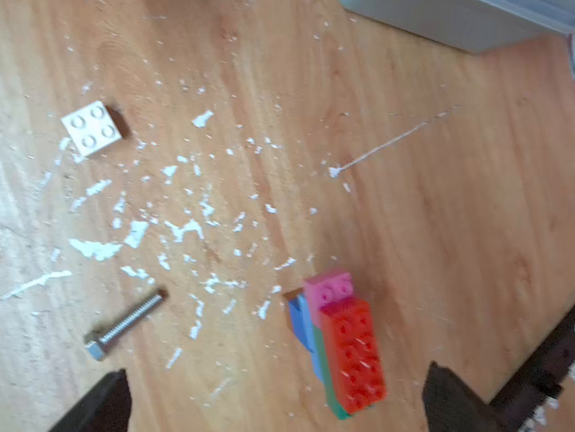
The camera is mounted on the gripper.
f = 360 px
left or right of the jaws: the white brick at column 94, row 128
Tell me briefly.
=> It's left for the white brick at column 94, row 128.
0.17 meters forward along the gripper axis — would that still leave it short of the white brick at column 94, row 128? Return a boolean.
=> True
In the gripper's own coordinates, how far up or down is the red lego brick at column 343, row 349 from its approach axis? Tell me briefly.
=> Move the gripper 0.115 meters down.
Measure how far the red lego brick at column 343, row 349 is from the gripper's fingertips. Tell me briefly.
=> 0.164 meters in a straight line.
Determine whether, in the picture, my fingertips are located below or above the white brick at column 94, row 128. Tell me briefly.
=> The fingertips appear below the white brick at column 94, row 128 in the picture.
